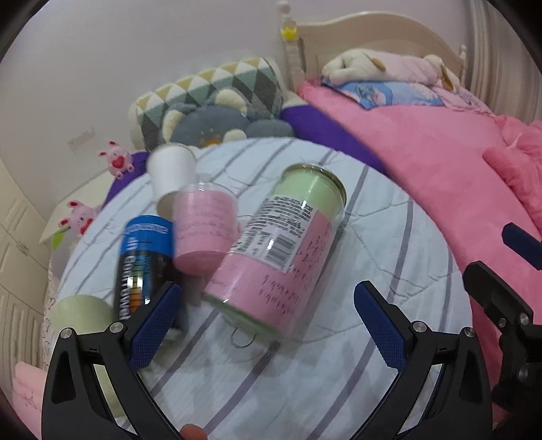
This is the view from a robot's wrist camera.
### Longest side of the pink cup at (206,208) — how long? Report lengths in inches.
3.2

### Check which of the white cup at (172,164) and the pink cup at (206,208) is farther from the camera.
white cup

